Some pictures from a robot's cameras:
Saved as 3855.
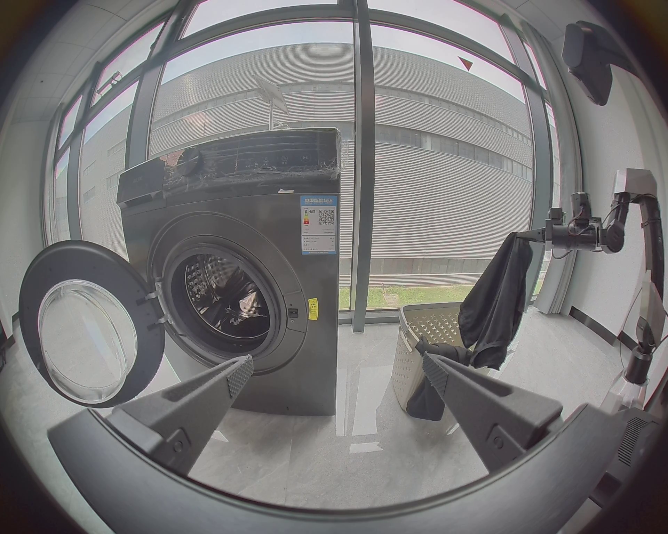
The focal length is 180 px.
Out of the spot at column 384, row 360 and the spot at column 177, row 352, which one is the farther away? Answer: The spot at column 384, row 360
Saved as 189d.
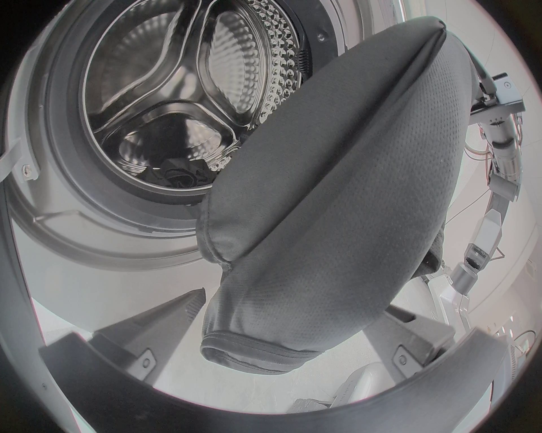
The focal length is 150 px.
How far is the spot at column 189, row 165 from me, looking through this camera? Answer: About 294 millimeters
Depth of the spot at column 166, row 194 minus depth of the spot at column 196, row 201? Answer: About -44 millimeters
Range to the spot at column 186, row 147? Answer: About 374 millimeters
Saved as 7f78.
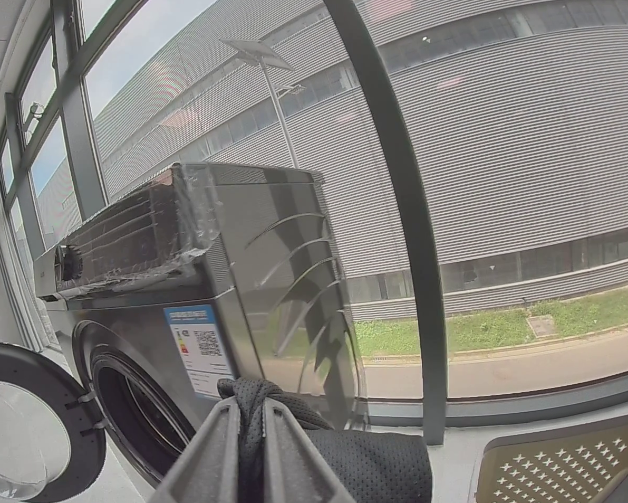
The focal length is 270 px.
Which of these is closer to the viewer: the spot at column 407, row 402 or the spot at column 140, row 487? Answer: The spot at column 140, row 487
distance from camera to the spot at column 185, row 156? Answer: About 994 millimeters
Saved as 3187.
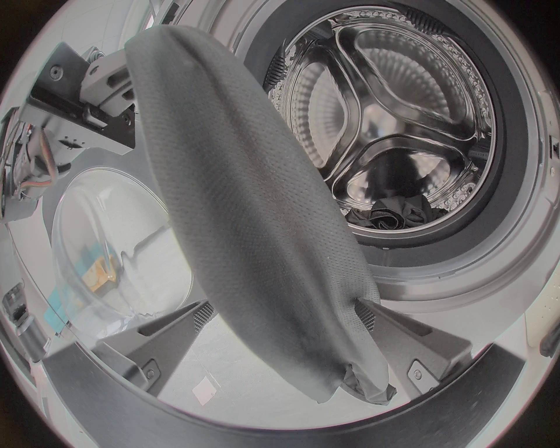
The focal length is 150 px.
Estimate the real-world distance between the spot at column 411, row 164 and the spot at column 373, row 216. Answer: About 213 millimeters
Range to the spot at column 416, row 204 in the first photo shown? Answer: About 924 millimeters
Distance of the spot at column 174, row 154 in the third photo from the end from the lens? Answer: About 363 millimeters
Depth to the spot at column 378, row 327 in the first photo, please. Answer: About 1091 millimeters
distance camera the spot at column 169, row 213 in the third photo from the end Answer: About 168 millimeters
